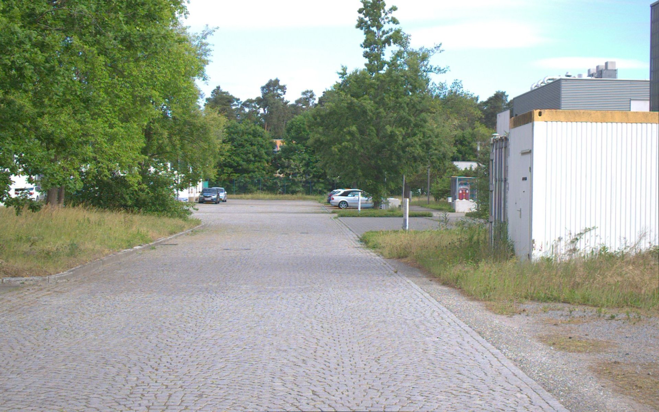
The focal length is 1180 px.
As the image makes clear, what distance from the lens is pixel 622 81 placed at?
7610 cm

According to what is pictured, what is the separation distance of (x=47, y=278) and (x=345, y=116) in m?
55.2

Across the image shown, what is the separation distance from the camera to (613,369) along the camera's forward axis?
33.6 ft

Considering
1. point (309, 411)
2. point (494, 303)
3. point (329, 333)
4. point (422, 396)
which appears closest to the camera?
point (309, 411)

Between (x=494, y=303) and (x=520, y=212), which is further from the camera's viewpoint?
(x=520, y=212)

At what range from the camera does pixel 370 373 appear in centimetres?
989

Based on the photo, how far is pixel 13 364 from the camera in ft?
33.9

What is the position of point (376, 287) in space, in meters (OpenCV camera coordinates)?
(0.77, 1.34, 18.43)

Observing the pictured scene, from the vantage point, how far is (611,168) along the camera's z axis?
19.2 meters

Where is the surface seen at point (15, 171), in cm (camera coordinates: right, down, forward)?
(-504, -49, 1898)

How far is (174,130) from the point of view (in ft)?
146

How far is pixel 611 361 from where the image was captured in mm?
10639

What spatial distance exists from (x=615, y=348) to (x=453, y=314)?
10.4 feet

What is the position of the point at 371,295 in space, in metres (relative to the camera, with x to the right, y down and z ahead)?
(0.64, 1.34, 17.07)

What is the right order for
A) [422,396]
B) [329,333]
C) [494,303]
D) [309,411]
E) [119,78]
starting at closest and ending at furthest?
[309,411] < [422,396] < [329,333] < [494,303] < [119,78]

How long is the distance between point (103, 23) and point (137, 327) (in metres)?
6.92

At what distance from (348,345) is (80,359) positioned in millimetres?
2616

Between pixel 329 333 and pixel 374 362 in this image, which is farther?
pixel 329 333

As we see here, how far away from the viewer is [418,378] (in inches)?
377

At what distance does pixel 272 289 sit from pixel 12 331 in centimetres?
601

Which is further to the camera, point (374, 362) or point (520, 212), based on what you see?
point (520, 212)

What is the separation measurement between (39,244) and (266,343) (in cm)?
1389

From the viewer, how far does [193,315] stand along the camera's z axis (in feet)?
47.0
